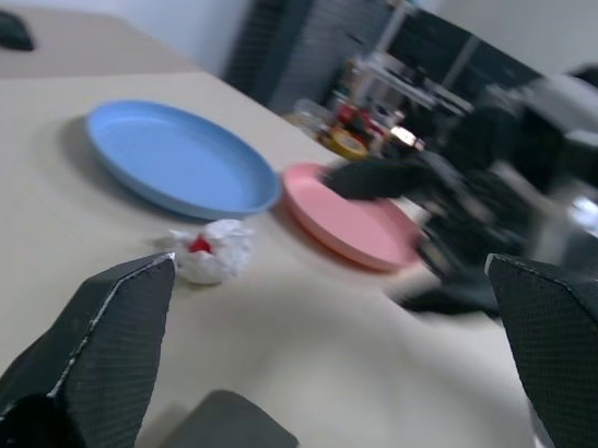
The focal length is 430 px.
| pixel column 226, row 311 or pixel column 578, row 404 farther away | pixel column 226, row 311 |
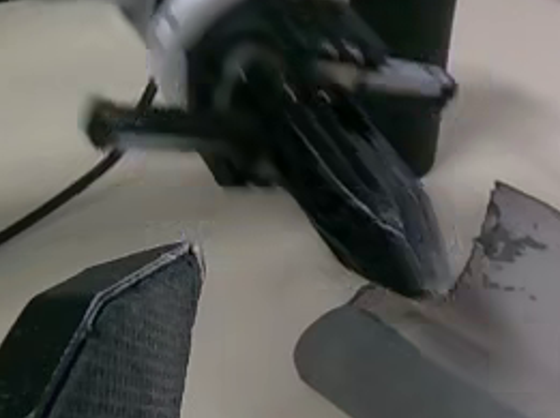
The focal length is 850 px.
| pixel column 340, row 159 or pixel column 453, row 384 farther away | pixel column 453, row 384 |
